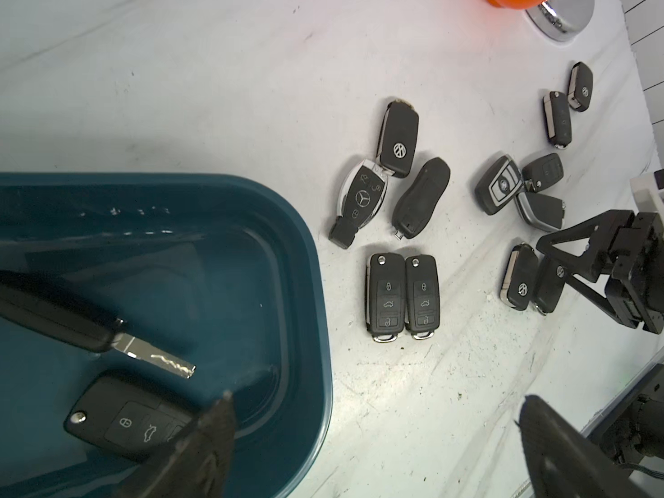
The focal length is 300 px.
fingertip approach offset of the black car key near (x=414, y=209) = 18.4cm
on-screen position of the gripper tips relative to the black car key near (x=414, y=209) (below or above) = below
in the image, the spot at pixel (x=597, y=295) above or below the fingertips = above
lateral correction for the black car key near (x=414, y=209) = right
